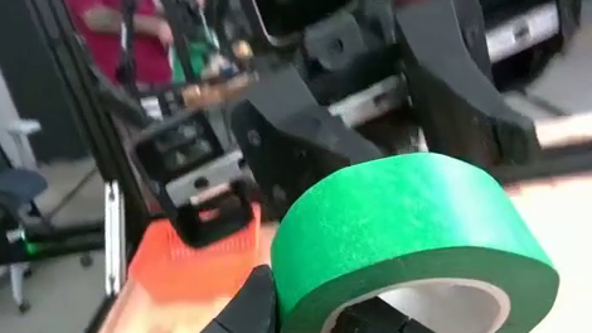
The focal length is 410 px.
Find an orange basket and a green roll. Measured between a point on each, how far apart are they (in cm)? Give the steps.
Orange basket: pixel (184, 274), depth ≈ 47.0 cm
Green roll: pixel (404, 232), depth ≈ 7.9 cm
Offset in the image plane ≈ 13.4 cm
Depth offset = 47.0 − 7.9 = 39.1 cm
Distance = √(offset in the image plane² + depth offset²) = √(13.4² + 39.1²) = 41.3 cm
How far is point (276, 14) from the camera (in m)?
0.149
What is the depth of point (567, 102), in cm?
284.2
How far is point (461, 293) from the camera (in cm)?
11.0
